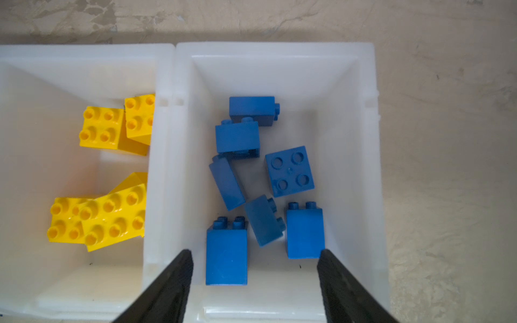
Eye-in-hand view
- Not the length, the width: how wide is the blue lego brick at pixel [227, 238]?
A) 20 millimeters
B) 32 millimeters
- B) 32 millimeters
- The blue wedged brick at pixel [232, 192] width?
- 18 millimeters
